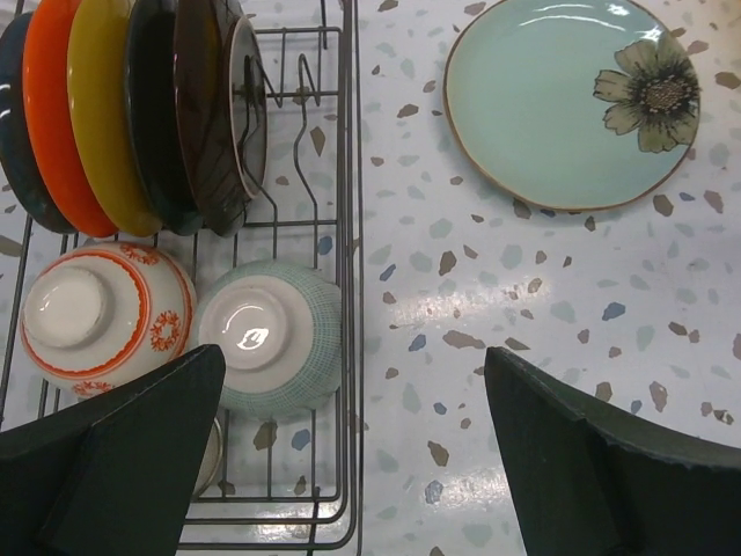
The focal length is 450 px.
Distance from the claw tips to the dish rack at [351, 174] is estimated at 23.8cm.
The left-right offset of the pale green plate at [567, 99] with respect to the end effector is 16.9cm to the right.
Along the gripper's pointing direction, the pale green plate lies ahead of the fingertips by 28.1cm.
